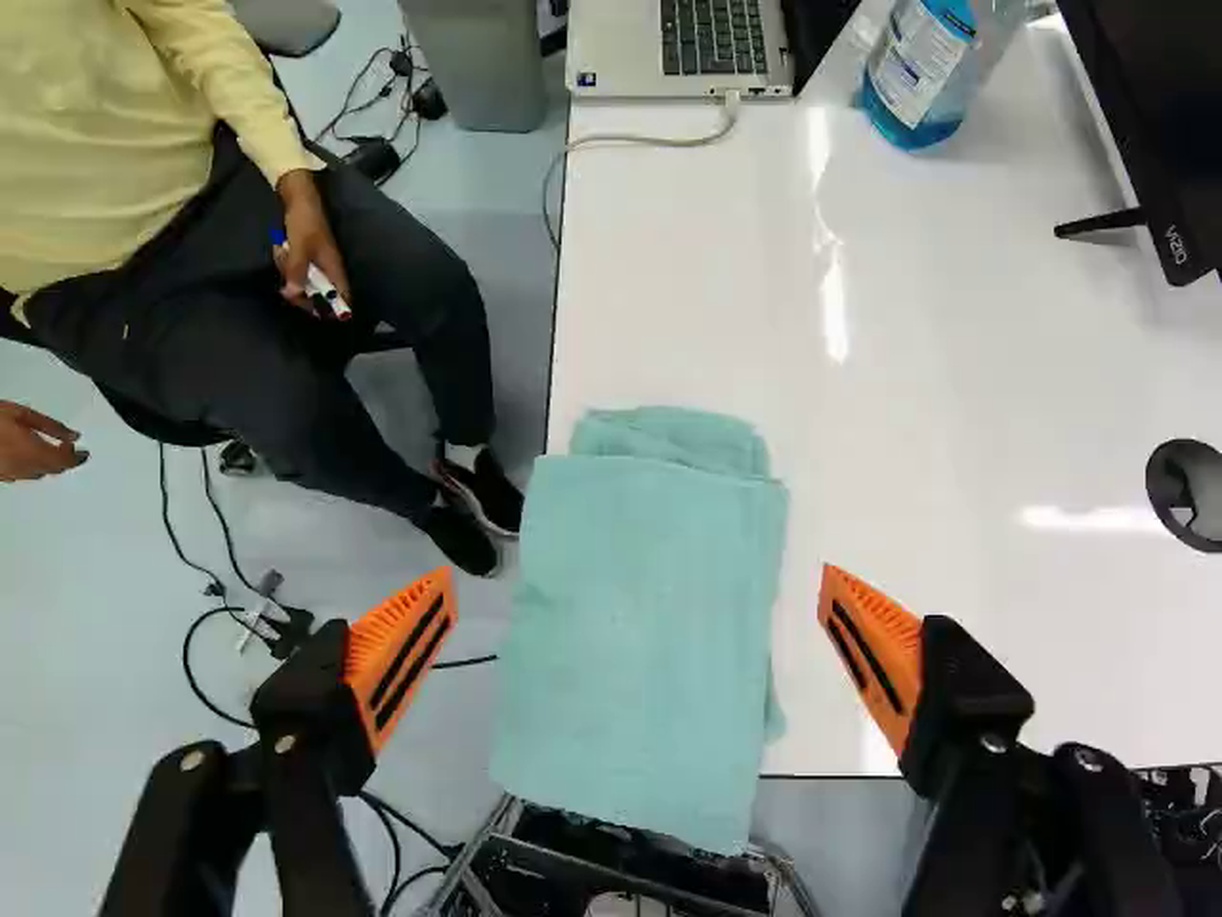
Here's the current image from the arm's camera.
Is the light green towel at (x=646, y=610)'s width bigger than 200 mm? Reply YES or NO. -> NO
how far away is the laptop at (x=707, y=42) from the marker at (x=327, y=289)
Give it in millimetres. Roughly is fine. -> 530
Report the depth value at the light green towel at (x=646, y=610). Give it in millimetres. Roughly is fine. -> 303
